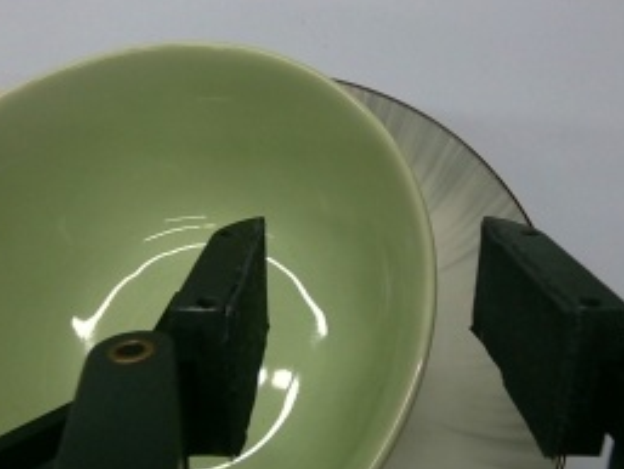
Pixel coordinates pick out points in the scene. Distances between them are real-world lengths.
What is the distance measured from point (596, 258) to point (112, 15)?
234mm

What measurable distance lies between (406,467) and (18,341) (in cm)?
10.8

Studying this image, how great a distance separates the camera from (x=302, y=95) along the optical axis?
126 mm

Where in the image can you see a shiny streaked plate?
(469, 300)

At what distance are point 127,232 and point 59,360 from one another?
0.041 metres

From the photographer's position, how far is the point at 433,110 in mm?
203

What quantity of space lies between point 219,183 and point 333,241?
3.9 cm

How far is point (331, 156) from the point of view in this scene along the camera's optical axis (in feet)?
0.435

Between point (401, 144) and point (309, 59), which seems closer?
point (401, 144)

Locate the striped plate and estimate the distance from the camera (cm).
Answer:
[450, 377], 14.6 cm

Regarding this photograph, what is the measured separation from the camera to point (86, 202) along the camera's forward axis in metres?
0.149

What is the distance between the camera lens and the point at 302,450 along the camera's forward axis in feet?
0.464

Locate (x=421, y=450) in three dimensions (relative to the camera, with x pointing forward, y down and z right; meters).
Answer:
(0.139, 0.057, 0.029)

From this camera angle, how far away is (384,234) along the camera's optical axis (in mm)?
123

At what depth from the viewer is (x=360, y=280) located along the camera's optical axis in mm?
141

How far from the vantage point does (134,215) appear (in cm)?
15.9

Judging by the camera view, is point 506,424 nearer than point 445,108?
Yes

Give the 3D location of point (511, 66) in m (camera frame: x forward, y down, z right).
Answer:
(0.209, -0.068, 0.081)

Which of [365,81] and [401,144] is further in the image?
[365,81]
